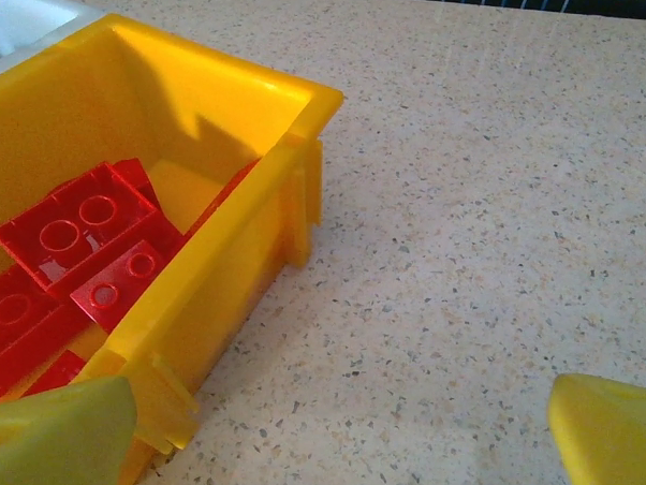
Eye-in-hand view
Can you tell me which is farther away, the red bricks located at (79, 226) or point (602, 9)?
Point (602, 9)
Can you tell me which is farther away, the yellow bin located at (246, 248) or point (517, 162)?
Point (517, 162)
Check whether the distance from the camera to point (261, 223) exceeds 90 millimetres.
Yes
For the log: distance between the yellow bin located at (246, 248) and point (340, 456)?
About 8.6 centimetres
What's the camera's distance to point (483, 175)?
About 24.5 centimetres
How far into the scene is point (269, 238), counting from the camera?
About 16.6 centimetres
